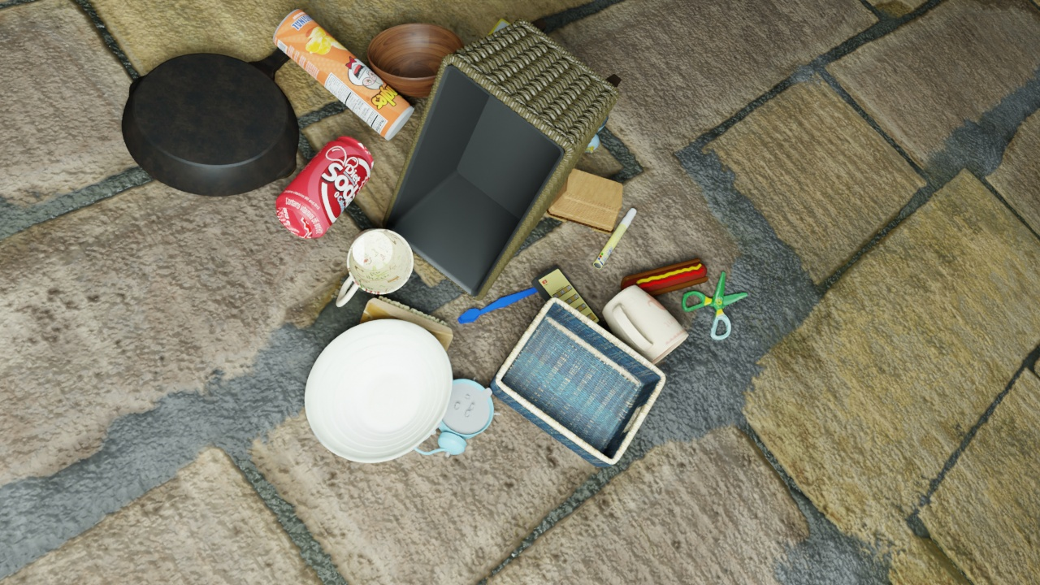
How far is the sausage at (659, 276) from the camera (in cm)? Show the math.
Endpoints: (622, 287), (705, 266)
True size ≈ 13.1 cm
Apparent size = √((705 − 622)² + (287 − 266)²) = 86 px
Focal length ≈ 750 px
Distance from the camera = focal length × true size ÷ apparent size = 750 × 13.1 ÷ 86 = 114.2 cm
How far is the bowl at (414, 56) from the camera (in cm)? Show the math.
Endpoints: (444, 28), (399, 93)
True size ≈ 12.2 cm
Apparent size = √((444 − 399)² + (93 − 28)²) = 79 px
Distance from the camera = focal length × true size ÷ apparent size = 750 × 12.2 ÷ 79 = 115.8 cm
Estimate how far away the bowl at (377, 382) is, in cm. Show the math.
Endpoints: (304, 392), (451, 392)
True size ≈ 17.6 cm
Apparent size = 451 − 304 = 147 px
Distance from the camera = focal length × true size ÷ apparent size = 750 × 17.6 ÷ 147 = 89.8 cm
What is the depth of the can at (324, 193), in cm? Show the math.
Endpoints: (363, 145), (288, 230)
True size ≈ 15.3 cm
Apparent size = √((363 − 288)² + (230 − 145)²) = 113 px
Distance from the camera = focal length × true size ÷ apparent size = 750 × 15.3 ÷ 113 = 101.5 cm
